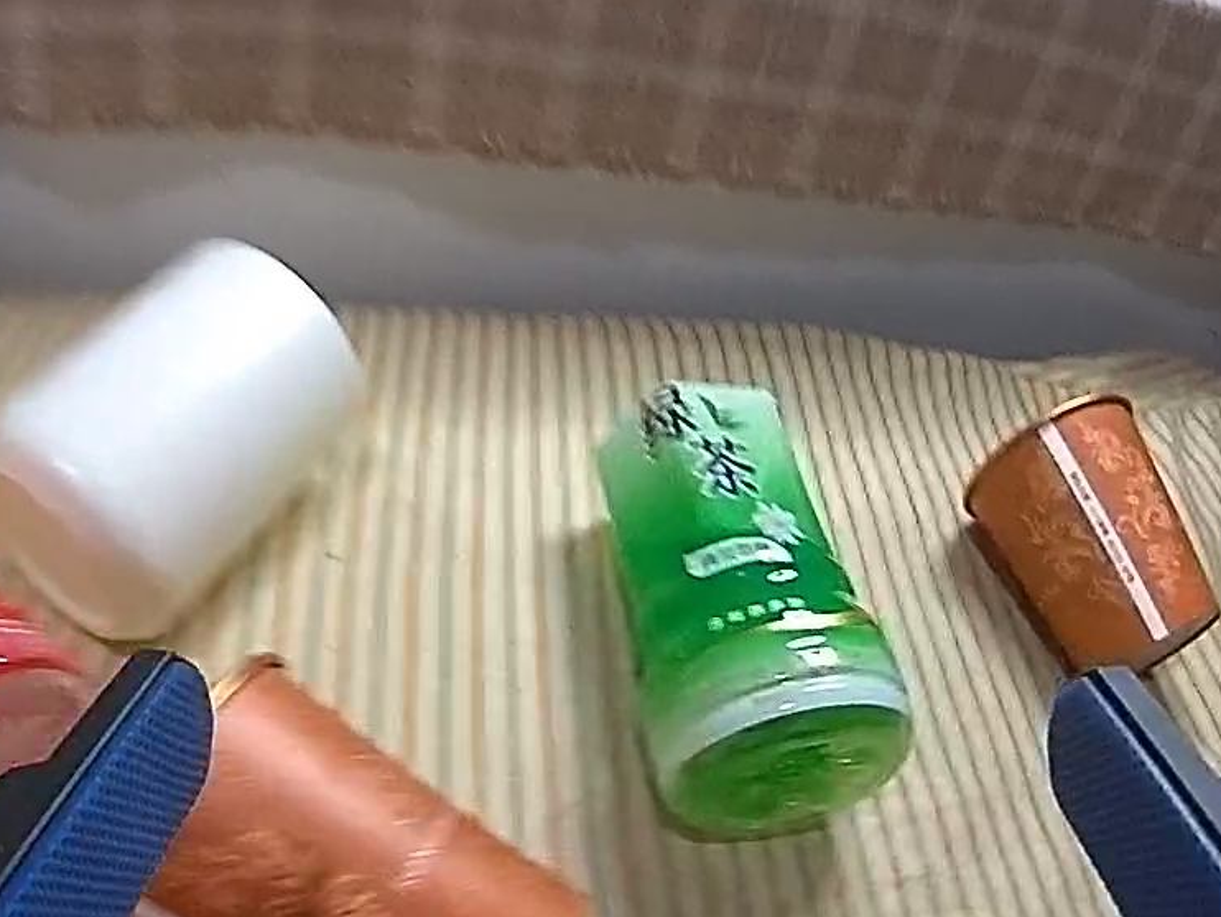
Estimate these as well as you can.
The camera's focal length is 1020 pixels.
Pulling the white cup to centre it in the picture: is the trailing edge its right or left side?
left
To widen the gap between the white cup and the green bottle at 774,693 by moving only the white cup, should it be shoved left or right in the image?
left
